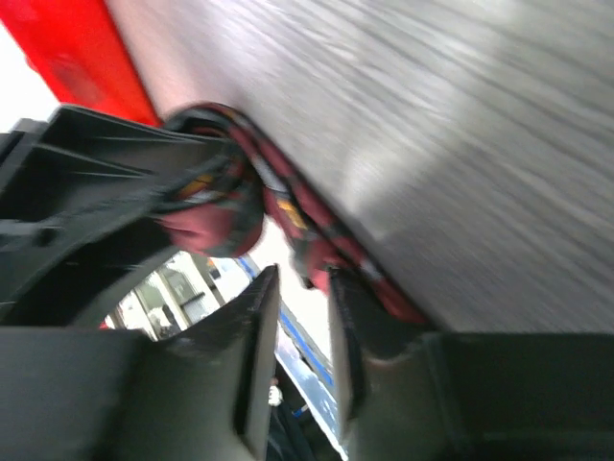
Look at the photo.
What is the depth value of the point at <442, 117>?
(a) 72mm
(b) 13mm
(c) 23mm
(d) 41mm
(a) 72mm
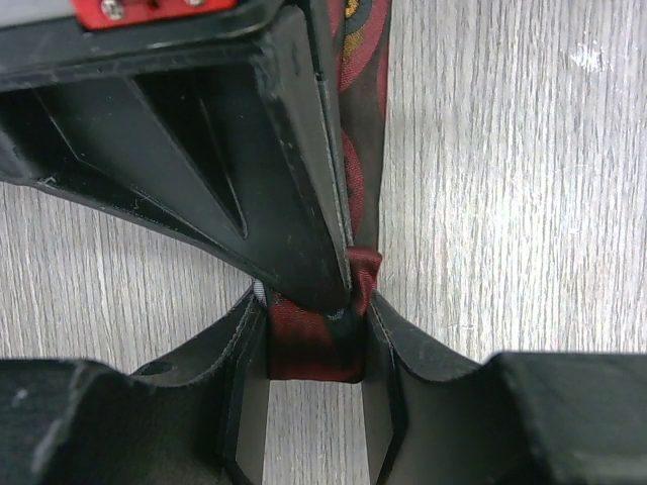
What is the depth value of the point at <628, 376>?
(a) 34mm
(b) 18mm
(a) 34mm
